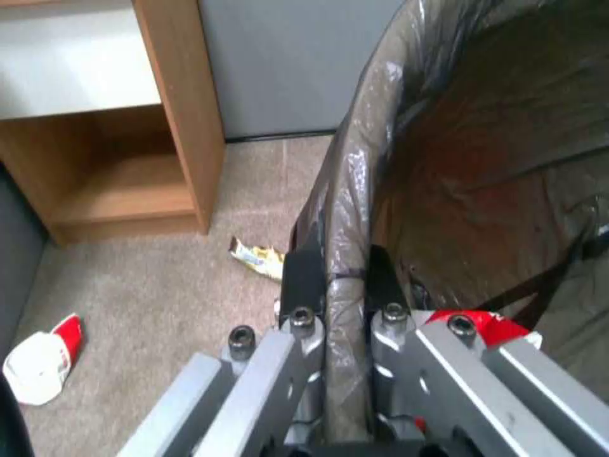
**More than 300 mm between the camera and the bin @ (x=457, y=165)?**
no

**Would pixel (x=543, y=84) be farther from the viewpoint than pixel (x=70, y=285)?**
no

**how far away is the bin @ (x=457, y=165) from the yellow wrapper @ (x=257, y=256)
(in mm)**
599 mm

